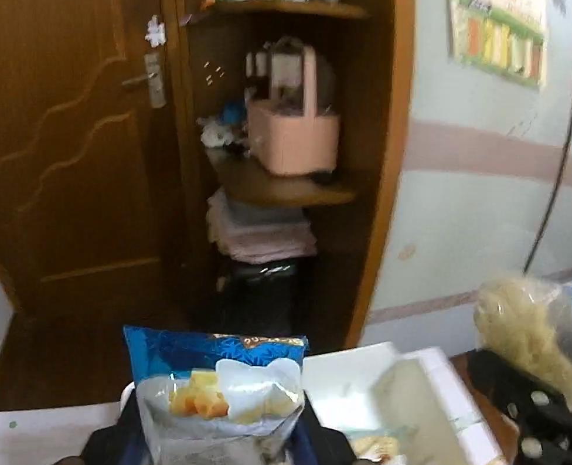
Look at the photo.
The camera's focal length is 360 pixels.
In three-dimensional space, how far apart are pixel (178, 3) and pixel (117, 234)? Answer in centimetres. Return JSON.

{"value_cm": 89.8}

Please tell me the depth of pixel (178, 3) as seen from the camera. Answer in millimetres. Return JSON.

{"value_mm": 963}

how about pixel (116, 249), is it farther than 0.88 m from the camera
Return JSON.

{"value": true}

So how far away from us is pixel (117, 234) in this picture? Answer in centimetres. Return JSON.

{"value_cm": 130.1}

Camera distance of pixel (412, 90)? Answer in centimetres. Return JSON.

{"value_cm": 68.7}

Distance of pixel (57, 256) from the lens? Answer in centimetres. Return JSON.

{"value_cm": 124.7}

